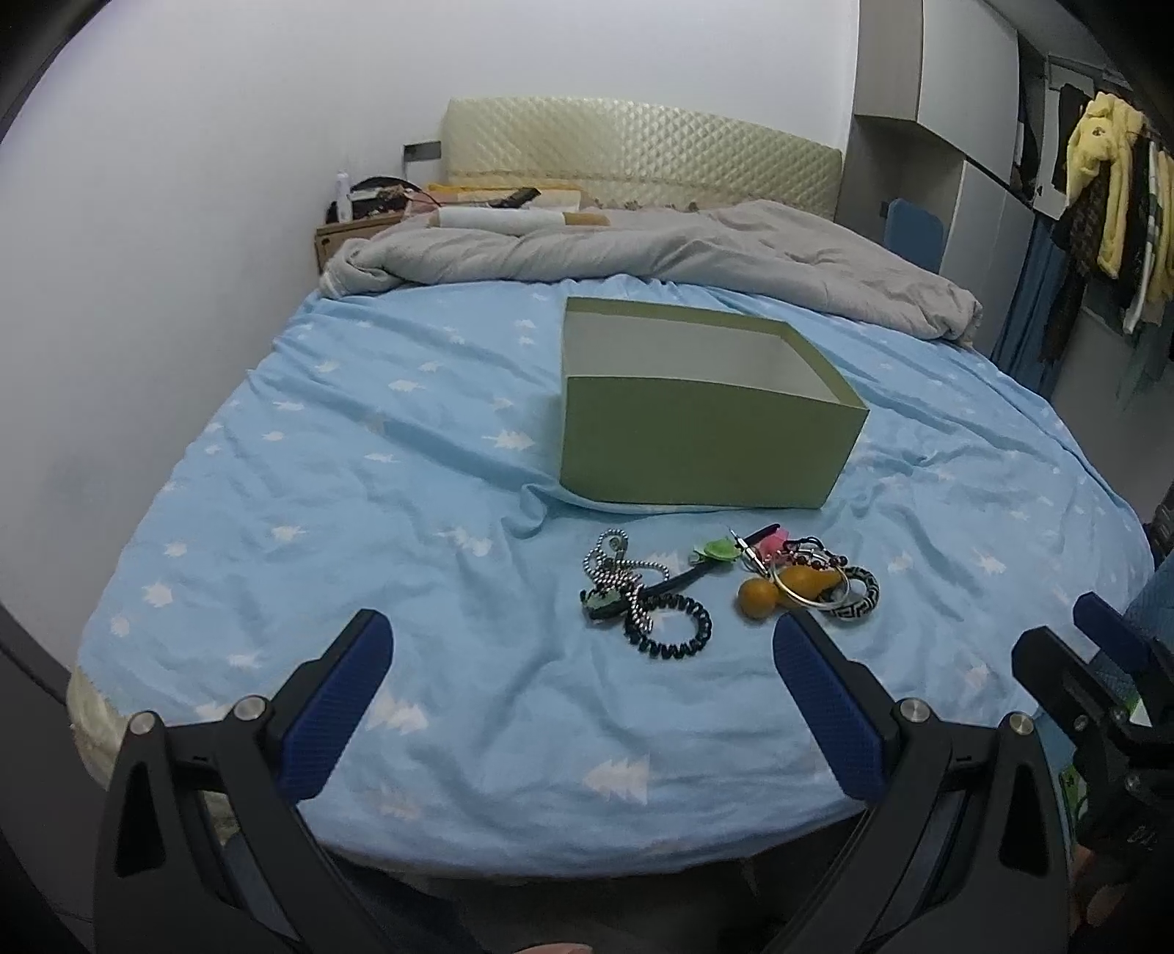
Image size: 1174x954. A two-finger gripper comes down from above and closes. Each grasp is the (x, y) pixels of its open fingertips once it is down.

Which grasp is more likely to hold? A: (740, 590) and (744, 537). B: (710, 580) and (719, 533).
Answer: B

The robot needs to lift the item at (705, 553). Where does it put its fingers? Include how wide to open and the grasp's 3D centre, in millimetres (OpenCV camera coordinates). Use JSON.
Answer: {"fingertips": [[678, 551], [751, 562]], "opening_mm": 56, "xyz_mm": [97, 53, 315]}

